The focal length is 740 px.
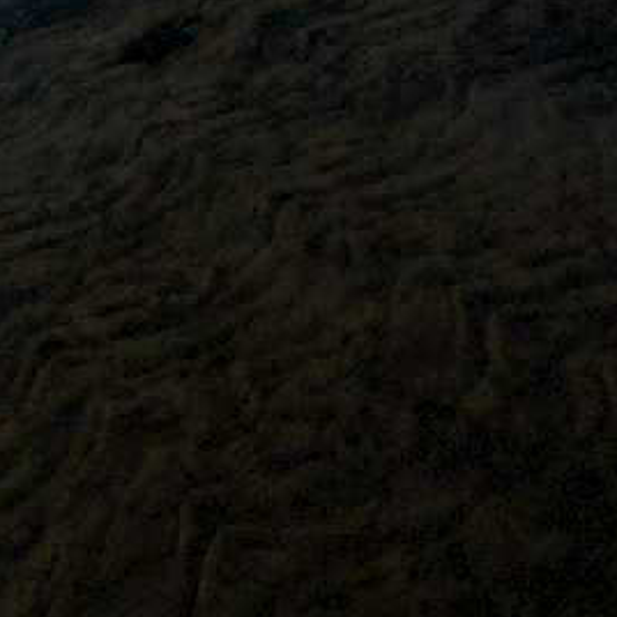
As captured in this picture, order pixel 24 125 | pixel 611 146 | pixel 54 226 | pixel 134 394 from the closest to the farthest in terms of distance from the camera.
1. pixel 134 394
2. pixel 611 146
3. pixel 54 226
4. pixel 24 125

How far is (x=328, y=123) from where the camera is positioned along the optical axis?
4.54 metres

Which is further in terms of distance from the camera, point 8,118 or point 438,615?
point 8,118

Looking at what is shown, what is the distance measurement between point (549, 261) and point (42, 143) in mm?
3541

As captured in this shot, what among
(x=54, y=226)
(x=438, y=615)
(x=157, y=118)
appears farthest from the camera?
(x=157, y=118)

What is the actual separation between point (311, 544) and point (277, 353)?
38.5 inches

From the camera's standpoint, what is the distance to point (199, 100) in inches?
202

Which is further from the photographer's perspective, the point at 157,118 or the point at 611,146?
the point at 157,118

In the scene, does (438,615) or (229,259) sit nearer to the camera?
(438,615)

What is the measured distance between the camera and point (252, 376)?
3.06 m

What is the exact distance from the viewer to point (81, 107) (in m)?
5.51

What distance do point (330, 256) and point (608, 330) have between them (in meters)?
1.35

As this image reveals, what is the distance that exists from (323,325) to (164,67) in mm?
3246

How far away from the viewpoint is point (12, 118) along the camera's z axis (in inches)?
223

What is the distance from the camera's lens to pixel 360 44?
5250mm

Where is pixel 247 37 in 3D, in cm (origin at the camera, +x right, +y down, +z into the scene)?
(-42, -187, 570)

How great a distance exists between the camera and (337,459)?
2617mm

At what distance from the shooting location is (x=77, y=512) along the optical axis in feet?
8.90

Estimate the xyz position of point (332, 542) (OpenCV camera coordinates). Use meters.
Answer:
(0.08, 0.78, 2.35)

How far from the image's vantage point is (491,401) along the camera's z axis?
2.63 meters

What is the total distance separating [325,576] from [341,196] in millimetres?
2150

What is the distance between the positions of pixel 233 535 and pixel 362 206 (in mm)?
1932

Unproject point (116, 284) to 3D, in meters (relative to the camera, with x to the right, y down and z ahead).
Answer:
(-0.94, -0.09, 3.78)
